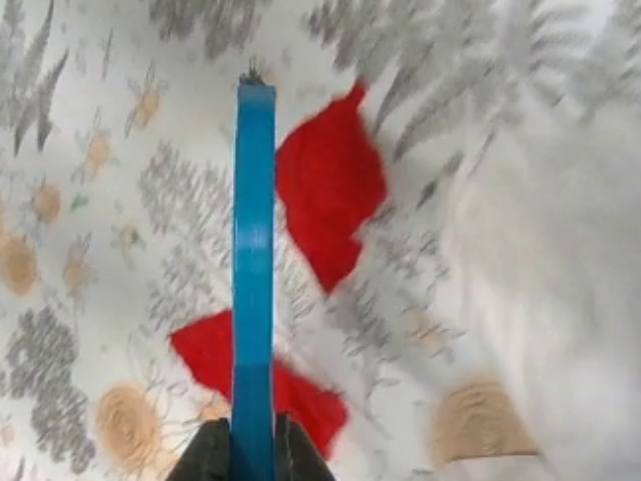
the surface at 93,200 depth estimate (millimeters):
356
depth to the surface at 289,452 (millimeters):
123
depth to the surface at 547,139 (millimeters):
249
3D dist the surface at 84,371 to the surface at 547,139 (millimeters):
233
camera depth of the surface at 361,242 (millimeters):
283
